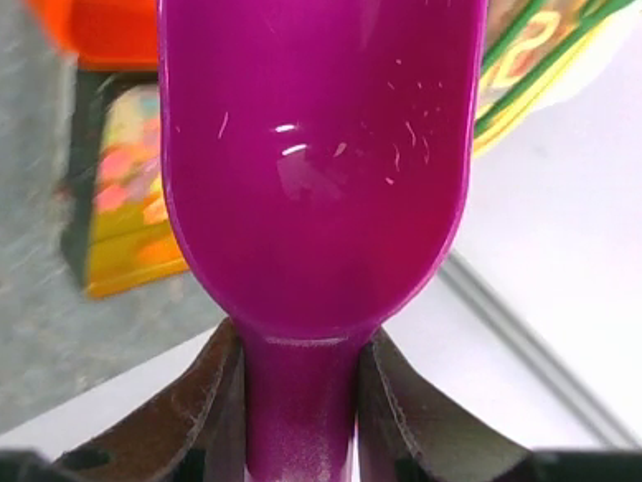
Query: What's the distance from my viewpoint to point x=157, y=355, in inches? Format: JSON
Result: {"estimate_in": 25.7}
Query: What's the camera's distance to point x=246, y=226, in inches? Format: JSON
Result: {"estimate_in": 4.5}
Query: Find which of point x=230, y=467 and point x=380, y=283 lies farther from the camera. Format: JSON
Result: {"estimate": "point x=380, y=283"}
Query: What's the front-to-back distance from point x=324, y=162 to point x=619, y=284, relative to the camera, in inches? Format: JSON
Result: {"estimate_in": 21.8}
